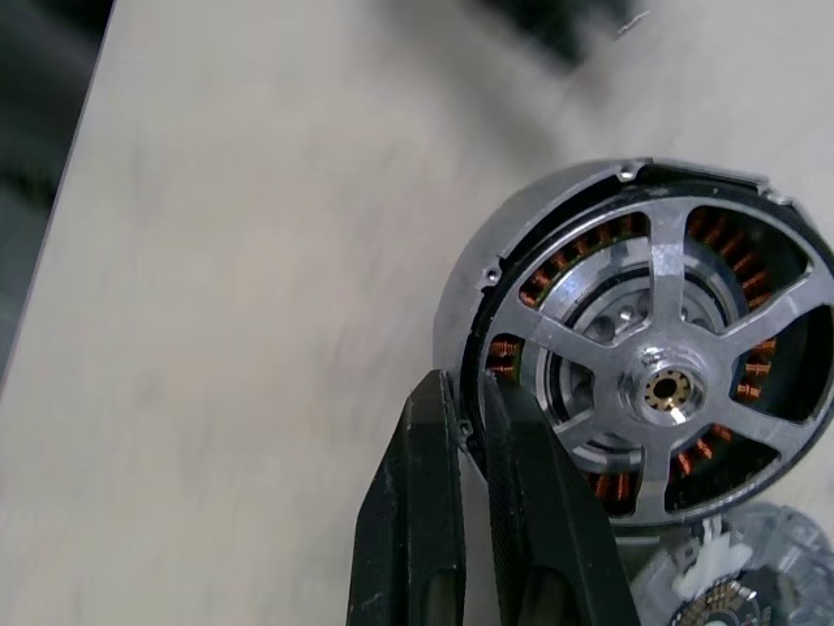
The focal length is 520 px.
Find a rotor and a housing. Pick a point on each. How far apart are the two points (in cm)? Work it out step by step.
Rotor: at (665, 386), depth ≈ 9.5 cm
Housing: at (648, 342), depth ≈ 9.1 cm
Gap across the image ≈ 1.0 cm
Depth gap = 9.5 − 9.1 = 0.4 cm
Total distance = √(gap across the image² + depth gap²) = √(1.0² + 0.4²) = 1.1 cm
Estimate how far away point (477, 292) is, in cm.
9.5
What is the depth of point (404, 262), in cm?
15.1
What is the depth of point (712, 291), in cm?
9.4
